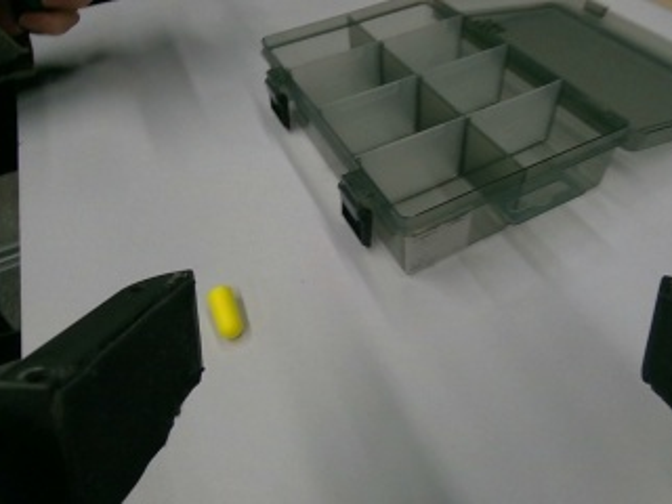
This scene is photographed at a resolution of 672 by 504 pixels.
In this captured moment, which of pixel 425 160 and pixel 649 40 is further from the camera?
pixel 649 40

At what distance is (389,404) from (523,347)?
63mm

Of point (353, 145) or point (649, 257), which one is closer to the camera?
point (649, 257)

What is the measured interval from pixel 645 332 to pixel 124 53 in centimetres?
44.0

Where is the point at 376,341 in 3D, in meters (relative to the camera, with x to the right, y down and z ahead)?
(0.019, 0.040, 0.204)

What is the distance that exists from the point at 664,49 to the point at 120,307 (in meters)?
0.394

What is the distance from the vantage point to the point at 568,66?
31.4 centimetres

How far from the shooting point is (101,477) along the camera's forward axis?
0.065 m

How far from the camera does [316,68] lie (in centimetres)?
28.4

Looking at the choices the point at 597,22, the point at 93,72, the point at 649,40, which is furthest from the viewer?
the point at 93,72

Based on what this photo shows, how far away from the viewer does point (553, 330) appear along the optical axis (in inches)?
7.65

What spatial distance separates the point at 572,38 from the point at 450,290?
0.840 ft

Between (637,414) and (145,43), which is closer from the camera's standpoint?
(637,414)

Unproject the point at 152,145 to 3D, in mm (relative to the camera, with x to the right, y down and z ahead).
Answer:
(-123, -71, 318)

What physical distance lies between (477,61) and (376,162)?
0.105 m

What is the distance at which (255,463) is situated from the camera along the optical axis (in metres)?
0.179

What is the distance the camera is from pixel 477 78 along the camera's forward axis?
0.911ft

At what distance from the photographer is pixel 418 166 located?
0.790 feet

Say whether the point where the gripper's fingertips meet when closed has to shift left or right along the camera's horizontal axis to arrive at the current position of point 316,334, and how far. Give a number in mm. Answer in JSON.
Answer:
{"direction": "left", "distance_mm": 27}

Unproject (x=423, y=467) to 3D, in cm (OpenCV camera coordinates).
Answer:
(3.3, 8.1, 16.8)

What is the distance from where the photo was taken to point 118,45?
422 millimetres

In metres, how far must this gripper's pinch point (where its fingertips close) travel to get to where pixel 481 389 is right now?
0.097

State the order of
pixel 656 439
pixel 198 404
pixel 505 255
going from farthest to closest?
pixel 505 255
pixel 198 404
pixel 656 439

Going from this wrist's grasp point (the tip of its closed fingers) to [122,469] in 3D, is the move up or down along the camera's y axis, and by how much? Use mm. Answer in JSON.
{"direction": "down", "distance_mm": 25}

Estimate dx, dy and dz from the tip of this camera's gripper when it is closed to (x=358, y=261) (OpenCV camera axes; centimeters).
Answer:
(-0.7, -0.2, 12.2)

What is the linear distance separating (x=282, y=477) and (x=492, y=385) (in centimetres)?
9.0

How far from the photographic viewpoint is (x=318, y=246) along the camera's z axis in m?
0.243
